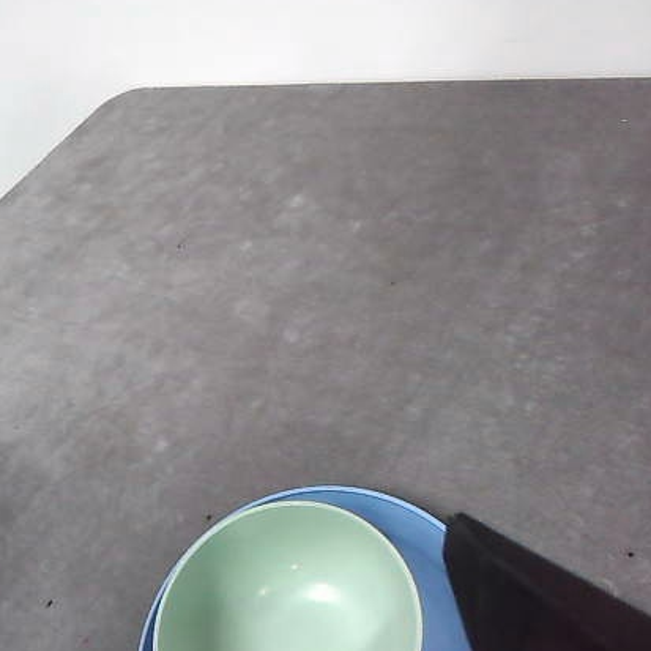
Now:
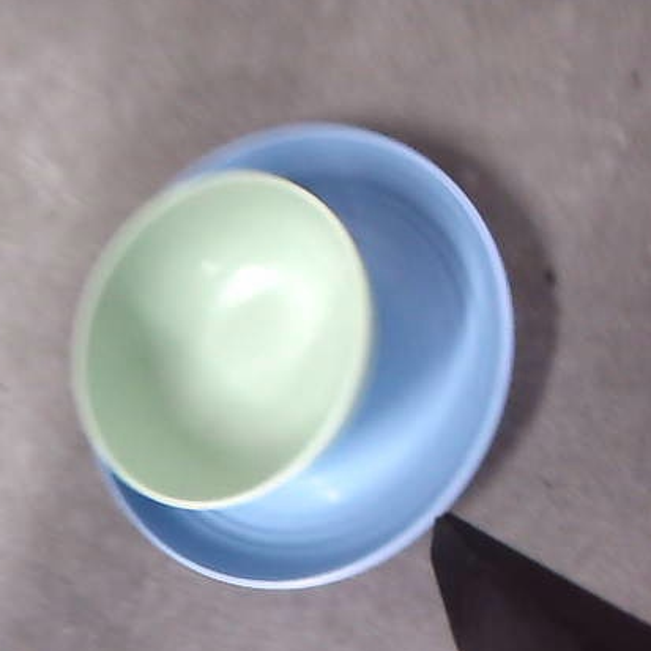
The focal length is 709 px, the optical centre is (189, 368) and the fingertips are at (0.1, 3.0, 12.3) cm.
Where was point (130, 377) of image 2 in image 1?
[191, 633]
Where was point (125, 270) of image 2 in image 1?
[214, 545]
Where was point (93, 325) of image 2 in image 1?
[176, 580]
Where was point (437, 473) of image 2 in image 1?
out of view
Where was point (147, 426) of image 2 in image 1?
out of view
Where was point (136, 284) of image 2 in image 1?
[218, 559]
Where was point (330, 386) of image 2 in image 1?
out of view
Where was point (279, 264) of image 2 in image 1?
[343, 586]
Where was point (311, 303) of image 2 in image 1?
[362, 629]
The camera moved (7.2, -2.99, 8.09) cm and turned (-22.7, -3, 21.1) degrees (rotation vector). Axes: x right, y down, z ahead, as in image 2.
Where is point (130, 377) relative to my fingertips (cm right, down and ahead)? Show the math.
Same point in image 1: (191, 633)
Lens distortion: small
Corrected for the turn = (191, 633) rotated by (22.7, 3, -21.1) degrees = (267, 323)
Disparity in x = 267 - 130 = 137 px
Pixels from centre = 267 - 189 = 78 px
Depth = (focal length * move right - pixels from centre * move ahead) / disparity = (709 * 7.2 - 78 * 8.09) / 137 = (5104.8 - 631.02) / 137 = 4473.78 / 137 = 32.7 cm
Right of the camera = (x - centre x) * depth / focal length = (130 - 189) * 32.7 / 709 = -2.7 cm
Down from the camera = (y - centre y) * depth / focal length = (377 - 368) * 32.7 / 709 = 0.4 cm
Offset = (right, down, depth) - fingertips = (-2.7, 0.4, 32.7) - (0.1, 3.0, 12.3) = (-2.8, -2.6, 20.4) cm
Between the fingers? no
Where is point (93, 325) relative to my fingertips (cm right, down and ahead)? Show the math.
Same point in image 1: (176, 580)
Lens distortion: small
Corrected for the turn = (176, 580) rotated by (22.7, 3, -21.1) degrees = (237, 283)
Disparity in x = 237 - 93 = 144 px
Pixels from centre = 237 - 189 = 48 px
Depth = (focal length * move right - pixels from centre * move ahead) / disparity = (709 * 7.2 - 48 * 8.09) / 144 = (5104.8 - 388.32) / 144 = 4716.48 / 144 = 32.8 cm
Right of the camera = (x - centre x) * depth / focal length = (93 - 189) * 32.8 / 709 = -4.4 cm
Down from the camera = (y - centre y) * depth / focal length = (325 - 368) * 32.8 / 709 = -2.0 cm
Offset = (right, down, depth) - fingertips = (-4.4, -2.0, 32.8) - (0.1, 3.0, 12.3) = (-4.5, -5.0, 20.5) cm
Between the fingers? no
